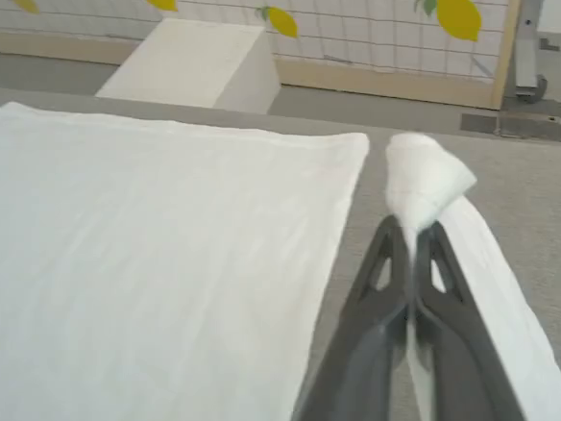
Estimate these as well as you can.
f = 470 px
Is it pixel [315, 335] or pixel [535, 7] that's farther from the camera?
pixel [535, 7]
need distance pixel [535, 7] to pixel [209, 89]
Answer in cm.
65.9cm
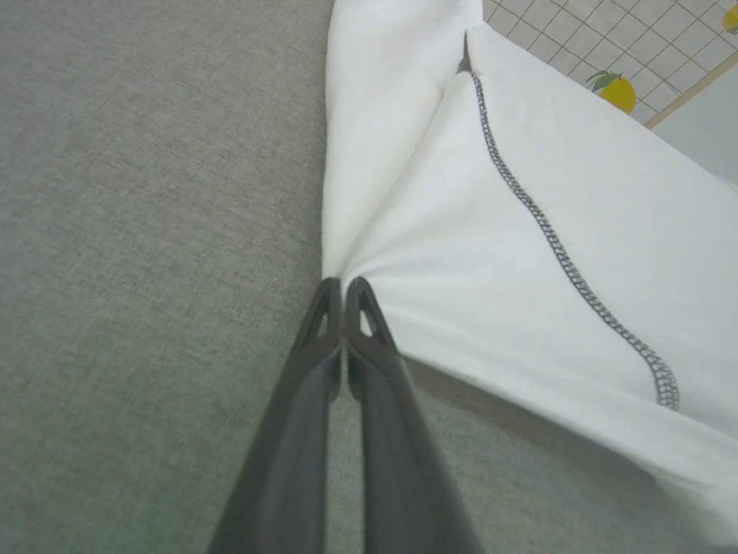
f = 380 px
Is it pixel [180, 333] or pixel [619, 298] that's farther from the camera?
pixel [619, 298]
need distance pixel [690, 90] to pixel [89, 290]
Answer in cm.
100.2cm
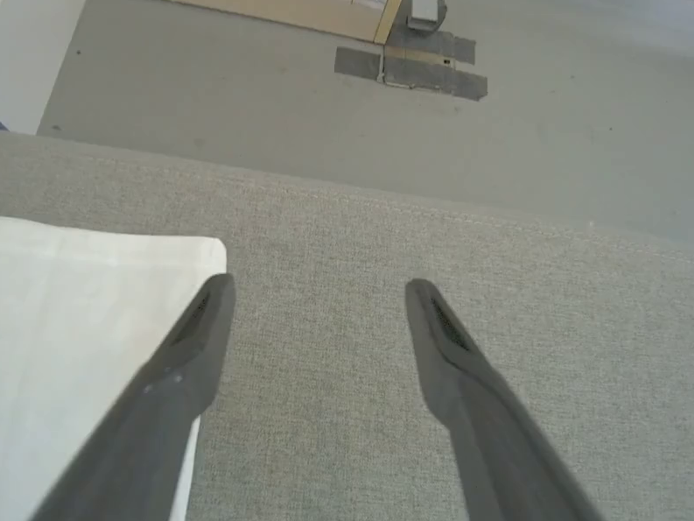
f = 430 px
Is it pixel [22, 117] or pixel [158, 372] that's farther from the camera?
pixel [22, 117]
need distance pixel [158, 372] to pixel [234, 139]
Answer in cm.
58.8cm
